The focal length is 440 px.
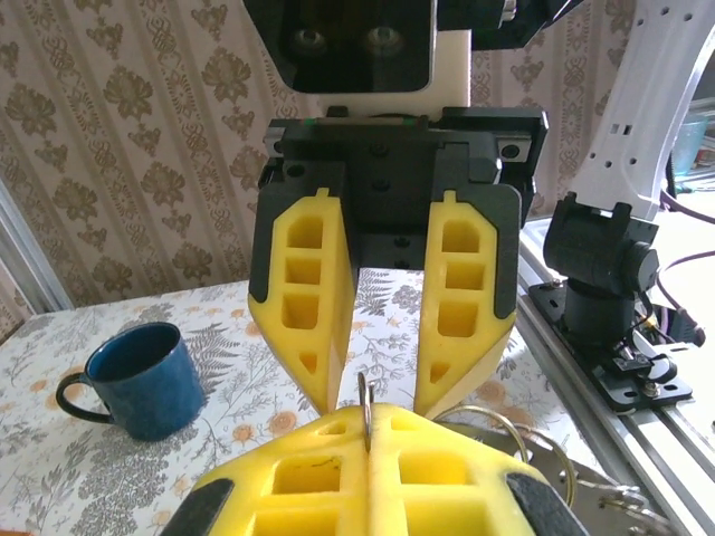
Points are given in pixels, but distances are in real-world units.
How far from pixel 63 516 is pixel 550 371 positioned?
457 millimetres

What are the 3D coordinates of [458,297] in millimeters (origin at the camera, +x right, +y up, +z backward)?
(27, -8, -120)

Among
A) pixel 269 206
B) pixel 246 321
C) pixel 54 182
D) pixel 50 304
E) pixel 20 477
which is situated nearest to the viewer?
pixel 269 206

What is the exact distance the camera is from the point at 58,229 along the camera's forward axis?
0.693m

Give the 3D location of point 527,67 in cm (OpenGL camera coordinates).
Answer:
(23.5, 28.4, -60.8)

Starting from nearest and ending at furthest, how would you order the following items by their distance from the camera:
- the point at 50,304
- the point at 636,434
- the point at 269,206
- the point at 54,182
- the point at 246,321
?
1. the point at 269,206
2. the point at 636,434
3. the point at 246,321
4. the point at 54,182
5. the point at 50,304

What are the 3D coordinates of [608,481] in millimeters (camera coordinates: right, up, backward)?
(181, -156, -315)

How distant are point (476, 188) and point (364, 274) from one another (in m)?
0.517

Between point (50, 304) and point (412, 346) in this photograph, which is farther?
point (50, 304)

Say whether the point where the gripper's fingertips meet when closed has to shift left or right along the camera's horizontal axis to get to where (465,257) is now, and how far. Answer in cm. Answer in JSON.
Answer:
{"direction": "right", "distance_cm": 2.8}

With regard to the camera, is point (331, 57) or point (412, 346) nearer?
point (331, 57)

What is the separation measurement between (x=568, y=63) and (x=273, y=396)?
0.592 m

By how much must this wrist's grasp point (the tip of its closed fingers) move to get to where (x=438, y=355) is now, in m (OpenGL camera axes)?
(0.019, 0.011, -0.023)

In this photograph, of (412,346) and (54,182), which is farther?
(54,182)

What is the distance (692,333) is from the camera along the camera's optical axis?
0.439 m

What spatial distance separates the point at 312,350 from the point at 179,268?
682 millimetres

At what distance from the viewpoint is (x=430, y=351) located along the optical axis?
4.63 inches

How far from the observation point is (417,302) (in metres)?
0.565

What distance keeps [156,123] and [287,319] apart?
0.603m

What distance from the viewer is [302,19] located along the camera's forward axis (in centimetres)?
10.5

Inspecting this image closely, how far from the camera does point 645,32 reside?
0.336m

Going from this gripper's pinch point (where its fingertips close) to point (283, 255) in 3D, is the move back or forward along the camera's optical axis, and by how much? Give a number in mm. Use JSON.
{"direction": "forward", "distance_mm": 37}

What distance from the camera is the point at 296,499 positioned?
60 mm

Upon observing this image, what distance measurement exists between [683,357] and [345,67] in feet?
1.486

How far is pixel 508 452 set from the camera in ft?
1.120

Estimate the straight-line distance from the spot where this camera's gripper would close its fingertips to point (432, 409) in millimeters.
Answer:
28

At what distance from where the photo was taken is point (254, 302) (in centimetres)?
12.8
